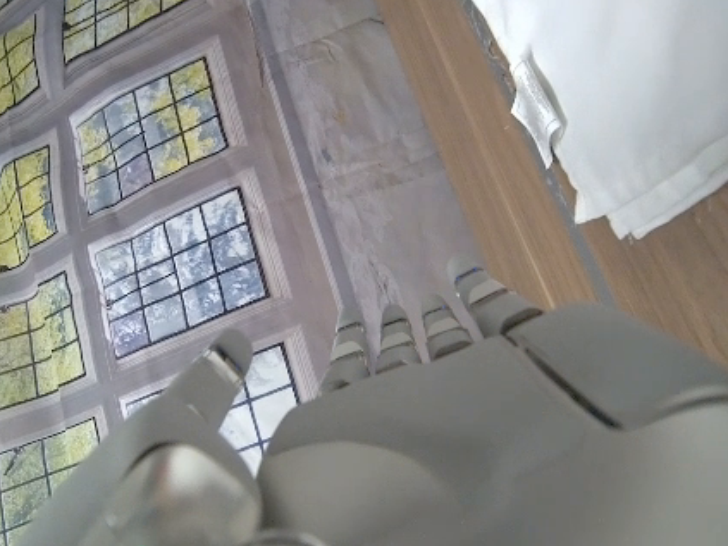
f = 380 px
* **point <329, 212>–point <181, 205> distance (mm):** 242
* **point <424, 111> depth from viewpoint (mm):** 562
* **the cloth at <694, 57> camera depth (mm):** 142
